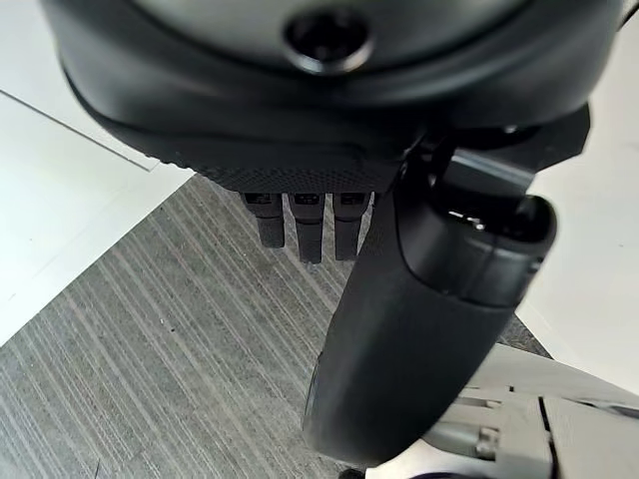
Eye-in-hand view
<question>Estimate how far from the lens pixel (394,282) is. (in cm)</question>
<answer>Pixel (394,282) has a depth from the camera of 6.4 cm.</answer>
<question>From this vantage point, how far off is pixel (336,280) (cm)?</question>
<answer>The distance from the camera to pixel (336,280) is 57.4 cm.</answer>
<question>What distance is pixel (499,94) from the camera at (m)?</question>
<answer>Pixel (499,94) lies at roughly 0.048 m from the camera.</answer>
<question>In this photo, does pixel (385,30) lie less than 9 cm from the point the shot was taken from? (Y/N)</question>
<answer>Y</answer>
